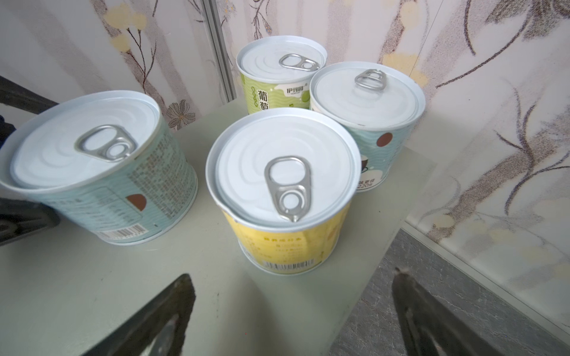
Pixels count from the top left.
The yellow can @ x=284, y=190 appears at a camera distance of 9.2 cm.
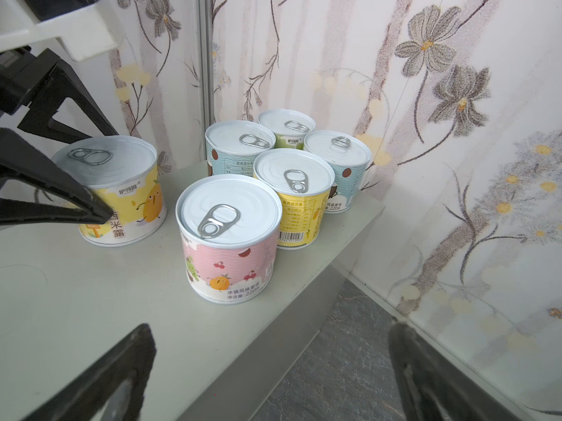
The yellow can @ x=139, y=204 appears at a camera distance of 19.6 cm.
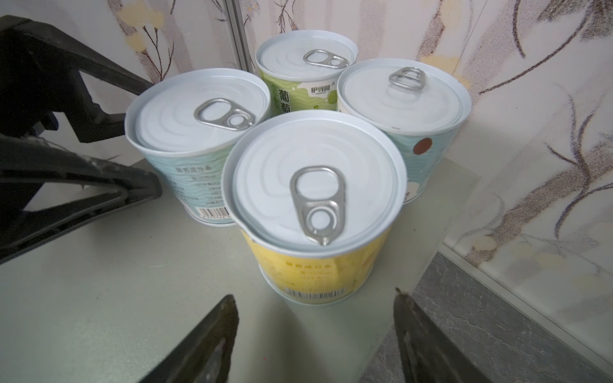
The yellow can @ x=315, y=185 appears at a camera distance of 8.9 cm.
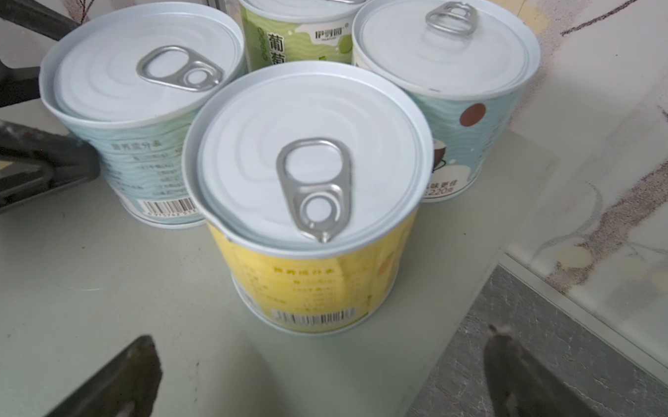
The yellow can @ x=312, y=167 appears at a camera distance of 9.9 cm.
